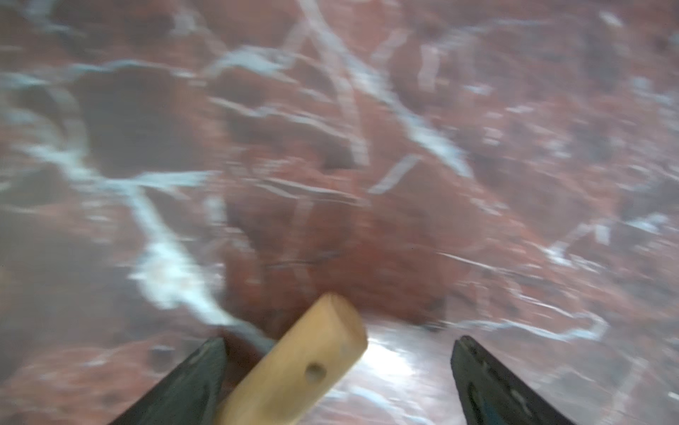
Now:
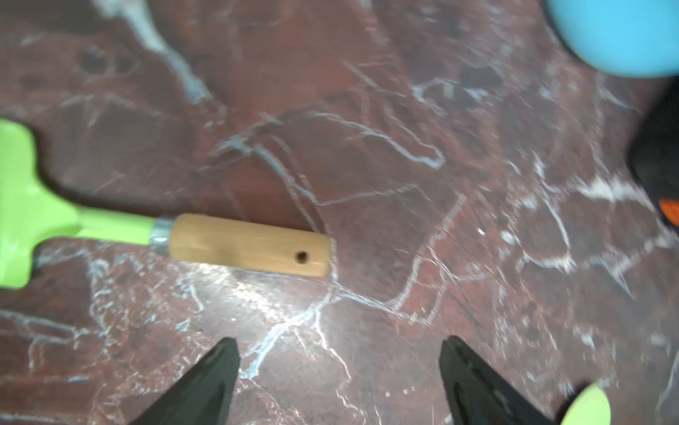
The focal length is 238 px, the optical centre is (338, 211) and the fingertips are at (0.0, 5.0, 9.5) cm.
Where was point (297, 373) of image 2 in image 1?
out of view
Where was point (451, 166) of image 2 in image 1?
[619, 329]
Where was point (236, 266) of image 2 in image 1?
out of view
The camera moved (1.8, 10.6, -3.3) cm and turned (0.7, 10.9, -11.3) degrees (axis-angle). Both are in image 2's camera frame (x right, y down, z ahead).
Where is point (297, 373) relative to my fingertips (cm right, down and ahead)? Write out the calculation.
In image 1: out of view, so can't triangulate
Estimated depth ≈ 16.4 cm
Right of the camera ≈ -2.8 cm
Down from the camera ≈ 10.5 cm
From the fingertips = (right, down, depth) − fingertips = (-2.8, 10.5, 16.4) − (0.0, 5.0, 9.5) = (-2.8, 5.5, 6.9) cm
Is that point where the fingertips would close? no
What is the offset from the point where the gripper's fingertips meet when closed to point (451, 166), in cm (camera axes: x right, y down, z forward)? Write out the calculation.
In image 1: (619, 329)
Lens distortion: small
Corrected for the turn = (619, 329) rotated by (-0.7, -10.9, 11.3) degrees = (509, 354)
Parallax in y = 354 − 166 = 188 px
Pixels from centre = 354 − 211 = 143 px
Depth = (focal length × move down − pixels from centre × move ahead) / parallax = (238 × 10.6 − 143 × (-3.3)) / 188 = (2522.8 − (-471.9)) / 188 = 2994.7 / 188 = 15.9 cm
Right of the camera ≈ 7.5 cm
Down from the camera ≈ -2.8 cm
From the fingertips = (right, down, depth) − fingertips = (7.5, -2.8, 15.9) − (0.0, 5.0, 9.5) = (7.5, -7.8, 6.4) cm
Is that point where the fingertips would close? no
